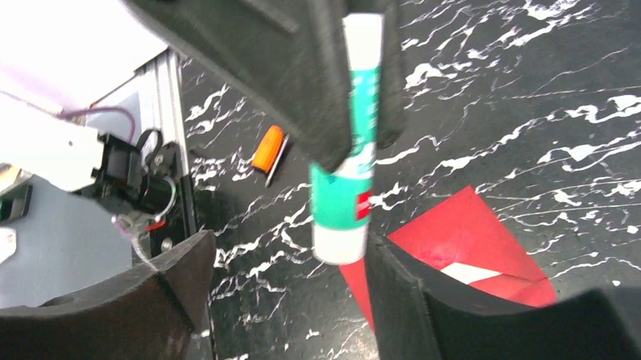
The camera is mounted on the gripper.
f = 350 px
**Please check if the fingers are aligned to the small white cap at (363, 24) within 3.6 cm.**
no

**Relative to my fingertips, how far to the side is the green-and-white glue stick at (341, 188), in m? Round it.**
0.02 right

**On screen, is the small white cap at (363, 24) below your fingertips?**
no

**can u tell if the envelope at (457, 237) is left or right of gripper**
right

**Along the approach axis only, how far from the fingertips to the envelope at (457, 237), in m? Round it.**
0.11

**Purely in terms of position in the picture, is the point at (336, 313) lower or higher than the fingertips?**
lower

